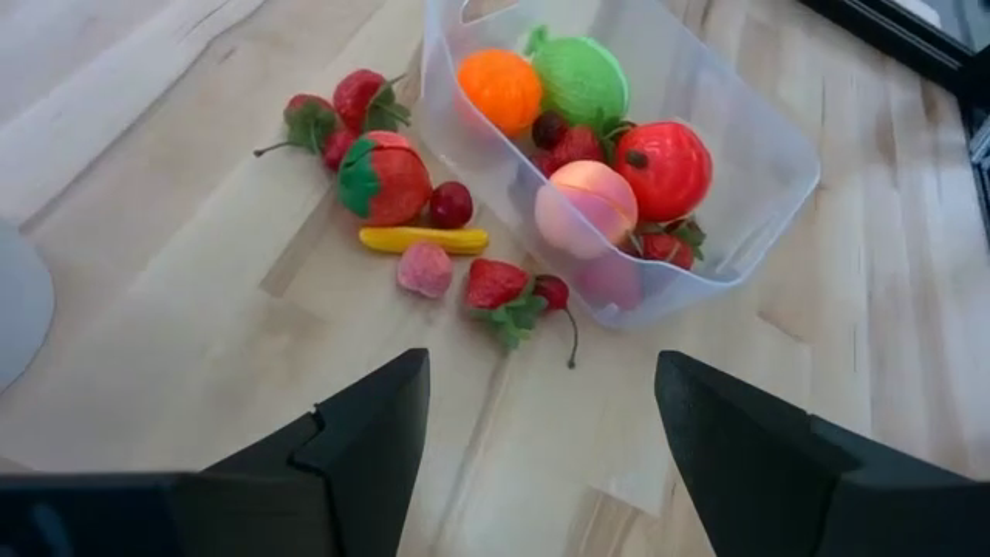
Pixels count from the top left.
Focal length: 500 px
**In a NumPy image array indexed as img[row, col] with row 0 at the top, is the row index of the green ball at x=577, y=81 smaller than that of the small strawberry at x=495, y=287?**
yes

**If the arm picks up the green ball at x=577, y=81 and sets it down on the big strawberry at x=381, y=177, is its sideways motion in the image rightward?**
no

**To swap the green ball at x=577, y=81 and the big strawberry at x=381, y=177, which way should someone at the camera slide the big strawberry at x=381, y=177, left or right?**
right

